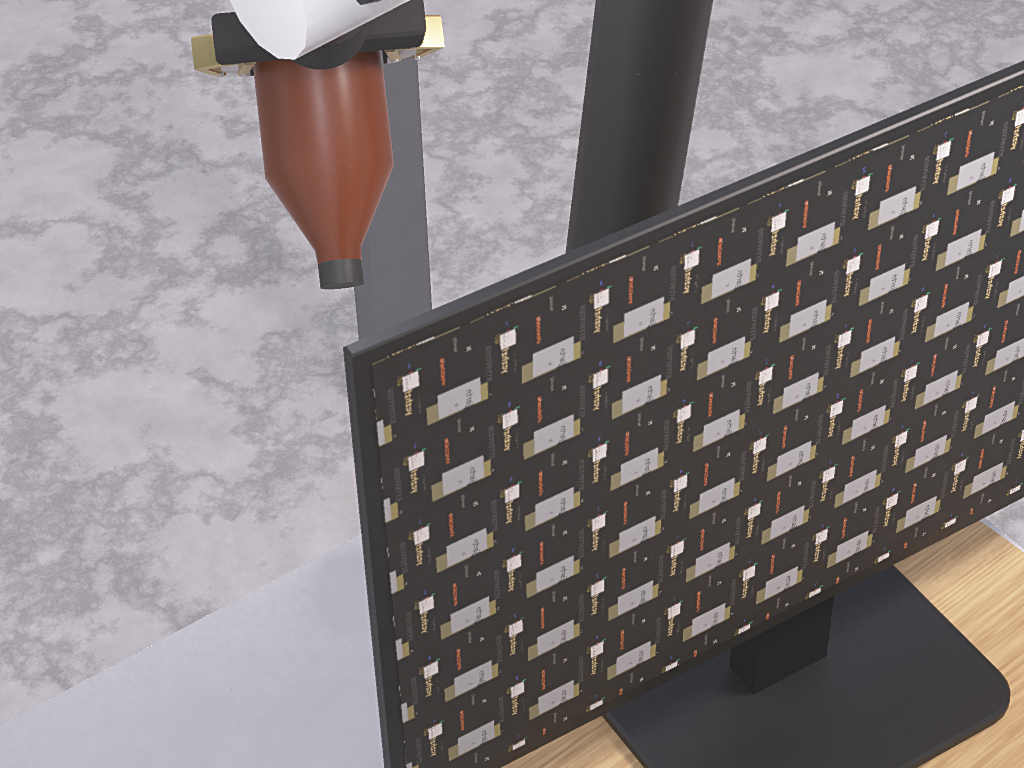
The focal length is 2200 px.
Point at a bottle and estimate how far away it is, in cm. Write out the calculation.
Position in the image: (327, 154)
Opposite edges: (265, 179), (393, 164)
Size in pixels = √((393 − 265)² + (179 − 164)²) = 129 px
Actual size ≈ 8.7 cm
Distance from the camera = focal length × actual size ÷ size in pixels = 2200 × 8.7 ÷ 129 = 148.4 cm
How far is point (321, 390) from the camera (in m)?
2.815
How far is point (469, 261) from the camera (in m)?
2.993
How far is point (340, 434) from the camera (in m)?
2.757
